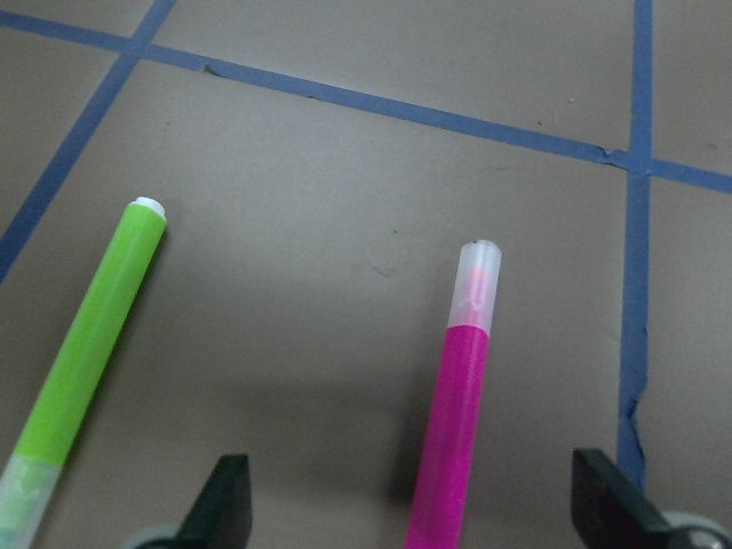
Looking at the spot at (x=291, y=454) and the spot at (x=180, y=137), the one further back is the spot at (x=180, y=137).
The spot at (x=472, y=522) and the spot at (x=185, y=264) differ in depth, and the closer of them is the spot at (x=472, y=522).
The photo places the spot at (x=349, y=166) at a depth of 22.8 cm.
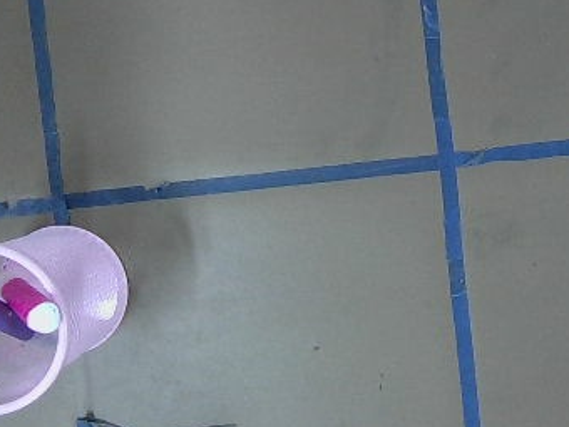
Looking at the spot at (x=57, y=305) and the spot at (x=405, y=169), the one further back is the spot at (x=405, y=169).
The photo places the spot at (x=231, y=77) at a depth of 48.8 cm.
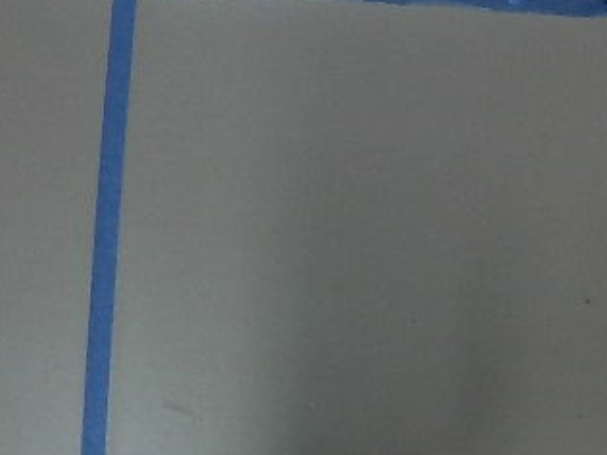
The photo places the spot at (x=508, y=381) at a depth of 37.6 cm.
